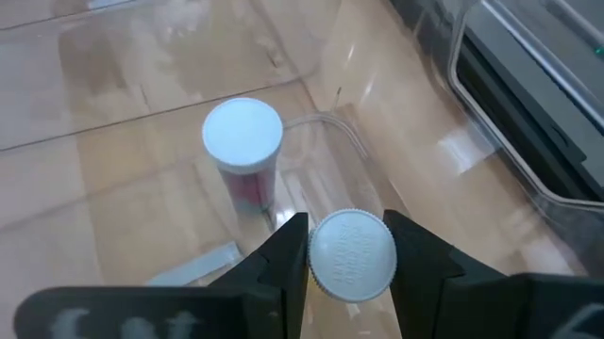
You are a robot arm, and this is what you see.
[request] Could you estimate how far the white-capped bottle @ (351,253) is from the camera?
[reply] About 8.4 centimeters.
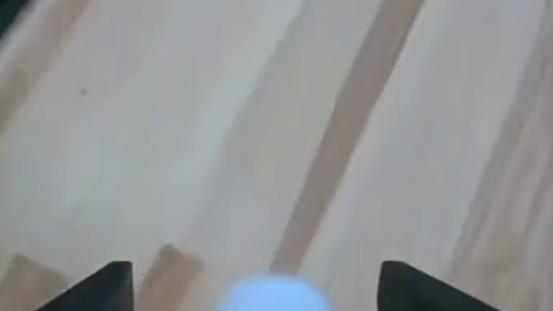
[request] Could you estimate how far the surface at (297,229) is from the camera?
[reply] About 18.5 centimeters.
